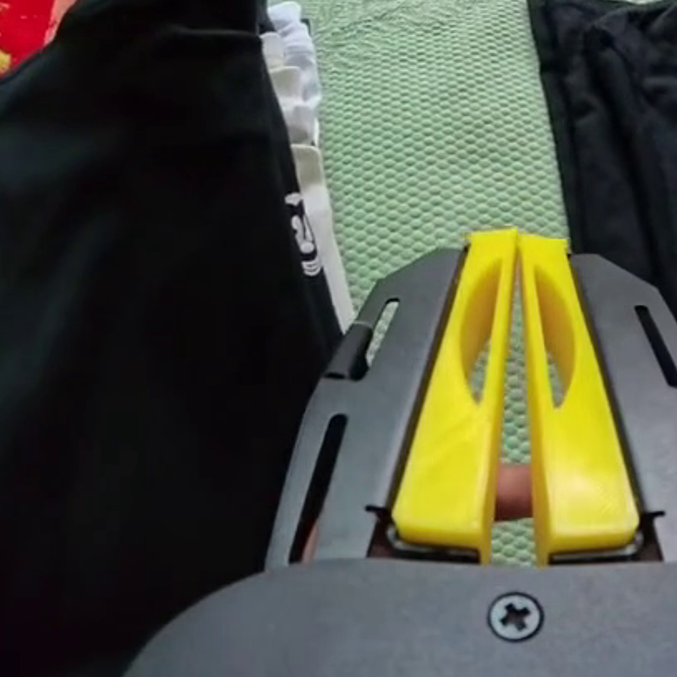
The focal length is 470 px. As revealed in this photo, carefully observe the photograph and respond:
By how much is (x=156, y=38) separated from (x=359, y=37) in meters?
0.220

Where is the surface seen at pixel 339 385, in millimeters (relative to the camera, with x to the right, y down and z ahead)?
(0, 9, 89)

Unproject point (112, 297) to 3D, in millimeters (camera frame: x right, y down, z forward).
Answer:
(-84, -12, 168)

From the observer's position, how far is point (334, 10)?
334mm

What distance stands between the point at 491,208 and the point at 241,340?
164mm

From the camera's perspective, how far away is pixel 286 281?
0.556 feet

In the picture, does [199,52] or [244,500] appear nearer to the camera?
[199,52]

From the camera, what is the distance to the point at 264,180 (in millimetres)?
162

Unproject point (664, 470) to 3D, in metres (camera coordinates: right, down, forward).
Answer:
(0.048, 0.023, 0.059)

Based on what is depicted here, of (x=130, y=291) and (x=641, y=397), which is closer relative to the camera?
(x=641, y=397)

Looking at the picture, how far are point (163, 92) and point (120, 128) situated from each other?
2.5 cm

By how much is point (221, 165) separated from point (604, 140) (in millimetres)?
214

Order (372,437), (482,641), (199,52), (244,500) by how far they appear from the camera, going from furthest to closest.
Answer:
(244,500)
(199,52)
(372,437)
(482,641)

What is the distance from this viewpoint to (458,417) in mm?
79

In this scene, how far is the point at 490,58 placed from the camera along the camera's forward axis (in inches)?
10.90

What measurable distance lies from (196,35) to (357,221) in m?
0.148

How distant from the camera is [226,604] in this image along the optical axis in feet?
0.200

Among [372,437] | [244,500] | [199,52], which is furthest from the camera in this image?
[244,500]

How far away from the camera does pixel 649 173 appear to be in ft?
0.693

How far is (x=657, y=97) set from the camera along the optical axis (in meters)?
0.224

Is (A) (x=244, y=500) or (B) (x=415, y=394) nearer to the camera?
(B) (x=415, y=394)

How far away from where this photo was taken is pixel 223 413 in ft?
0.556

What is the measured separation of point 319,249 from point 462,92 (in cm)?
16.8
